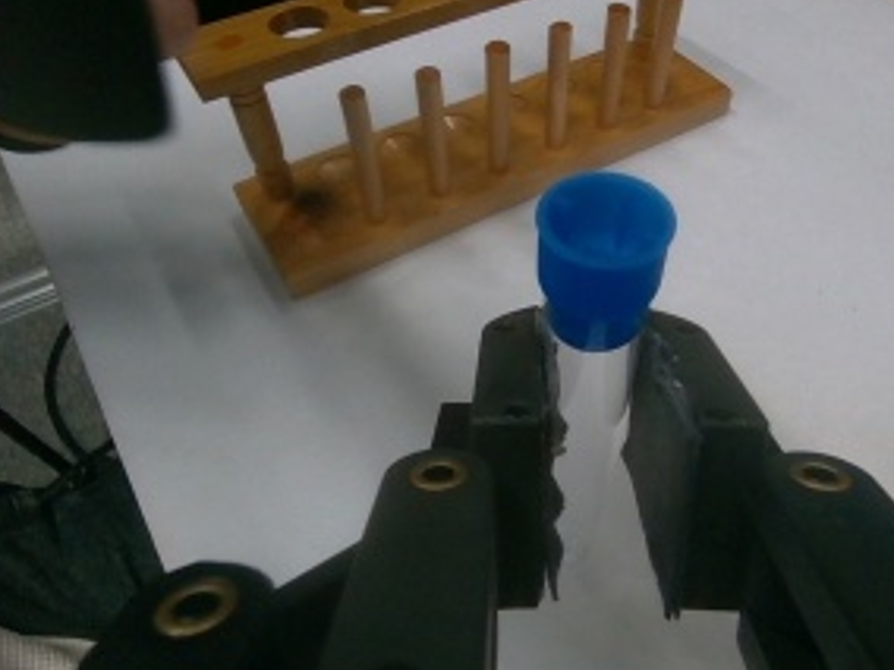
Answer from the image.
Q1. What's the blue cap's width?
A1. 1.2 centimetres.

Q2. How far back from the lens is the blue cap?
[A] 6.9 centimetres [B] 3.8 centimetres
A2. A

